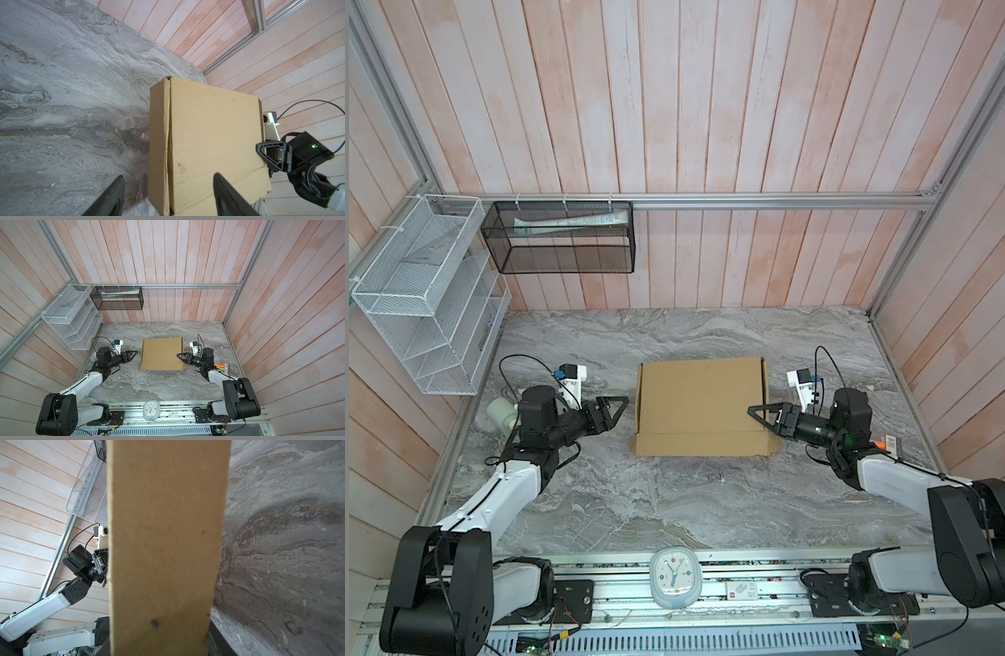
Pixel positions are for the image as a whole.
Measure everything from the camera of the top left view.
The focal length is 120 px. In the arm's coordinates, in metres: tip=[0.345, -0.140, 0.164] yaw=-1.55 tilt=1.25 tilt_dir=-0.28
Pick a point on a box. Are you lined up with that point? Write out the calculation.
Box: at (214, 131)
Going straight down, the gripper lands at: (101, 197)
Gap right in the image ≈ 0.104 m
Gap up in the image ≈ 0.081 m
Image right, in the arm's axes = (cos(yaw), sin(yaw)) = (cos(-1.55), sin(-1.55)) = (0.021, -1.000)
Image up, in the arm's axes = (-sin(yaw), cos(yaw)) = (1.000, 0.021)
Move = gap right × image right + gap up × image up = 0.104 × (0.021, -1.000) + 0.081 × (1.000, 0.021) = (0.083, -0.102) m
New position = tip + move = (0.345, -0.140) + (0.083, -0.102) = (0.428, -0.242) m
Length of the move = √(0.083² + (-0.102)²) = 0.132 m
Lined up (within 0.02 m)? 0.132 ≥ 0.02, so no
